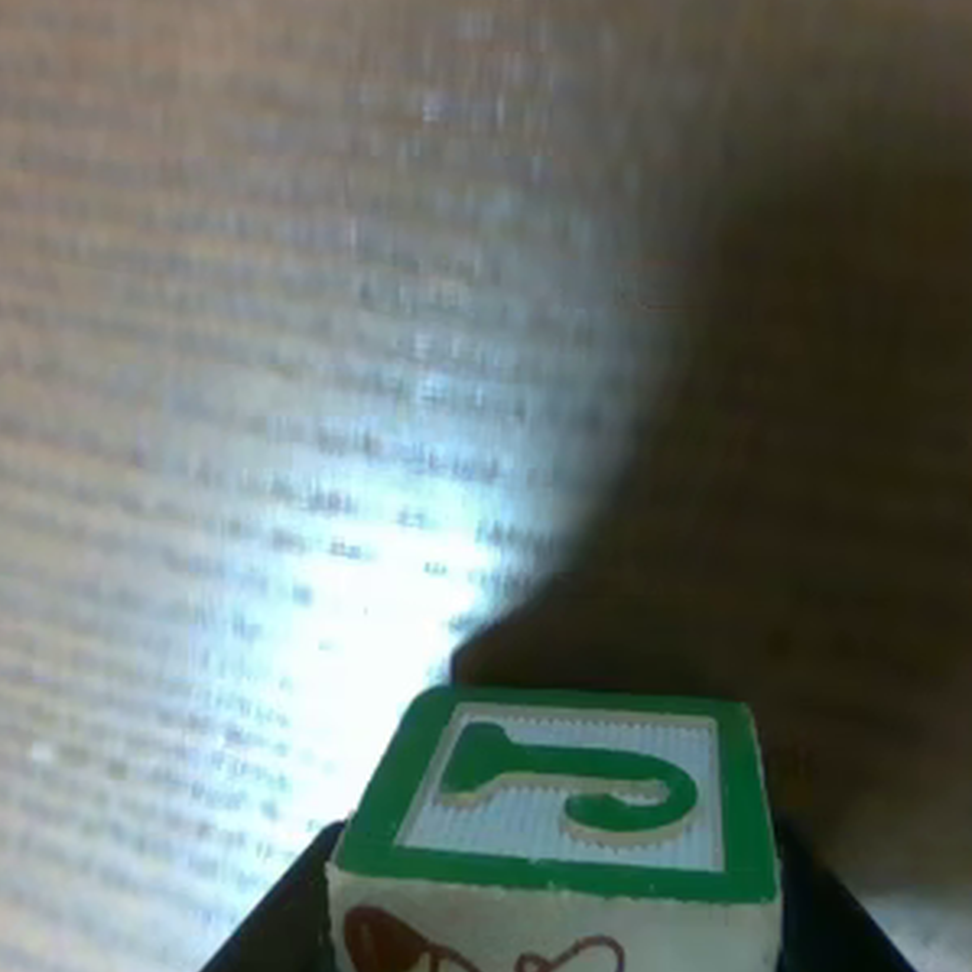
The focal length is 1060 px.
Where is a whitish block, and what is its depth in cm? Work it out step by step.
Position in the image: (557, 918)
Edges: (333, 903), (778, 903)
Size in pixels = 778 − 333 = 445 px
Physical size ≈ 3.0 cm
Distance from the camera = focal length × physical size / size in pixels = 1060 × 3.0 / 445 = 7.1 cm
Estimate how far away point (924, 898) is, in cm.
9.3
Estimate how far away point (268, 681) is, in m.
0.100
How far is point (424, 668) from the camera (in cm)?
9.7
